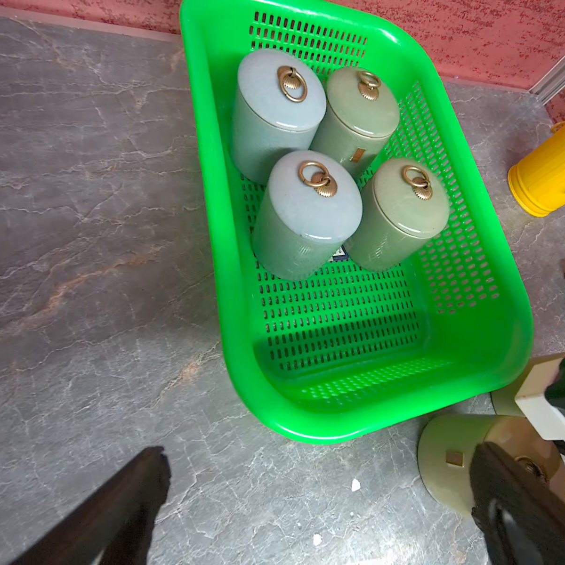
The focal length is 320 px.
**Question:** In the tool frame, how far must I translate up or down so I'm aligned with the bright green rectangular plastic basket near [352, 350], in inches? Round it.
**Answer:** In the gripper's own frame, the vertical correction needed to align with the bright green rectangular plastic basket near [352, 350] is 4 in down.

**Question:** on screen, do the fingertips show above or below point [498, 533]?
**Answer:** In the frame, the fingertips are above point [498, 533].

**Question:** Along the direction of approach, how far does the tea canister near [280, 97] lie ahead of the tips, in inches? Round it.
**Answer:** 9 in in the pointing direction.

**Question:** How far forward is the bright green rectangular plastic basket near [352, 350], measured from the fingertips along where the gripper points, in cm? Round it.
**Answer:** Something like 19 cm.

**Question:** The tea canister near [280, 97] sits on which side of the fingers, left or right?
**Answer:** Left, judging by the image.

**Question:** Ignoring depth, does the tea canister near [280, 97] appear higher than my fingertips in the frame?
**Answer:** Yes.

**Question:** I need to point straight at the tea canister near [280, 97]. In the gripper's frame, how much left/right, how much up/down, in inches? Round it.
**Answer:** The alignment correction needed for the tea canister near [280, 97] in the end effector's frame is 1 in left and 4 in up.

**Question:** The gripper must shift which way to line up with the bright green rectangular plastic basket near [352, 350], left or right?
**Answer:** Right for the bright green rectangular plastic basket near [352, 350].

